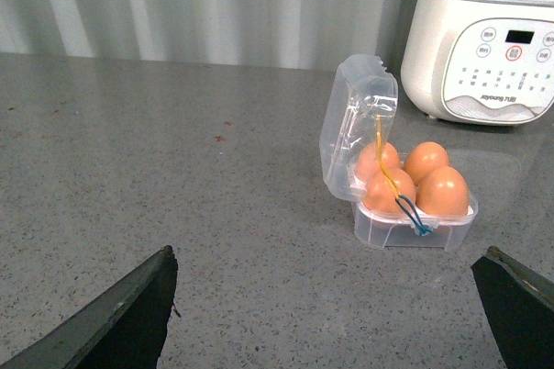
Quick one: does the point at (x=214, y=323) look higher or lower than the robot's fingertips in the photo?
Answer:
Lower
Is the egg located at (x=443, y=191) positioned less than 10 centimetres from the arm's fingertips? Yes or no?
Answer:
No
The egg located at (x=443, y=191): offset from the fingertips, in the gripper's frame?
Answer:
11.2 centimetres to the right, 8.2 centimetres down and 17.1 centimetres forward
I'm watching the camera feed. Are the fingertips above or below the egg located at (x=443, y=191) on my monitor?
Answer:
Below
